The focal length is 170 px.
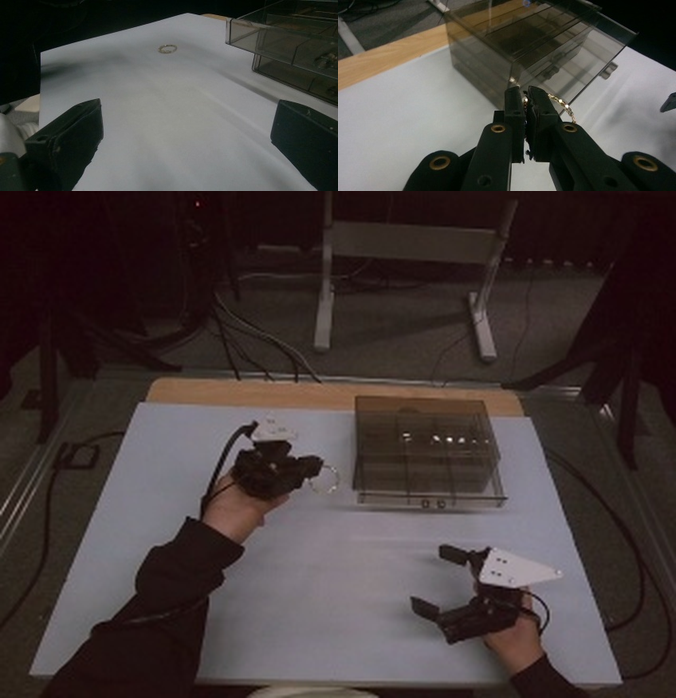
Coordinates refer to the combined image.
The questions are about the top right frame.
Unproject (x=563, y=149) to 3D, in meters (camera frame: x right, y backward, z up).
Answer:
(0.021, -0.064, -0.020)

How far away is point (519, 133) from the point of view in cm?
7.9

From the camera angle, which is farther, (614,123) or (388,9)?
(388,9)

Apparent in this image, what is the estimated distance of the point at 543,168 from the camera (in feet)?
0.752

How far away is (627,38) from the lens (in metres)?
0.293

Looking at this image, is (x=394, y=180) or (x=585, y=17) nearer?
(x=394, y=180)

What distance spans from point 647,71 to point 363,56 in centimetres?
59.4

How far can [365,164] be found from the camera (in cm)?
20.8

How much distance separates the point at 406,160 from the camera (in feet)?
0.708

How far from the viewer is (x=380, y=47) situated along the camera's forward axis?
1.160 feet

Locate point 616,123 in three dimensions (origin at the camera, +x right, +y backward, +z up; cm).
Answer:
(18.3, -28.8, -4.7)

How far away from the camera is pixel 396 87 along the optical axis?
0.278m

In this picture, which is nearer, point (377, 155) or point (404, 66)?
point (377, 155)

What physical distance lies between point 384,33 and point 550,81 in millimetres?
1568

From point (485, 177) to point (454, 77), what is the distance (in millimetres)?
275

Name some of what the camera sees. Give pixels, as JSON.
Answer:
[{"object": "gold chain", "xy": [563, 104]}]

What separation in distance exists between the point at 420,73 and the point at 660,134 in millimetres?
419

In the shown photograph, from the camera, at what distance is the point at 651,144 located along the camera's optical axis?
0.271m
